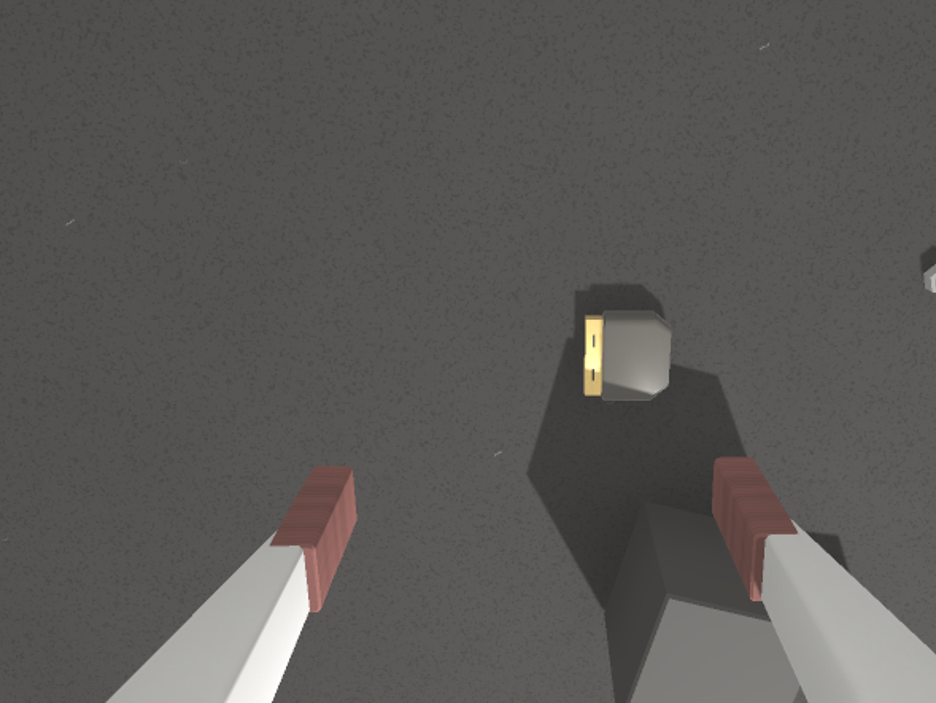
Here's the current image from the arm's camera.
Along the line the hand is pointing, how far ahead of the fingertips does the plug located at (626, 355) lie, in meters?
0.092
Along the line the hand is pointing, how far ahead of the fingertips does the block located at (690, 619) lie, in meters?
0.048
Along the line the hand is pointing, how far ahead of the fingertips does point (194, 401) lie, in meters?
0.104
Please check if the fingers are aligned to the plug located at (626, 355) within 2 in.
yes
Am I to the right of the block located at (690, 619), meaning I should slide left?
no
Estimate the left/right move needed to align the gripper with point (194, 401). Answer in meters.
0.127 to the left
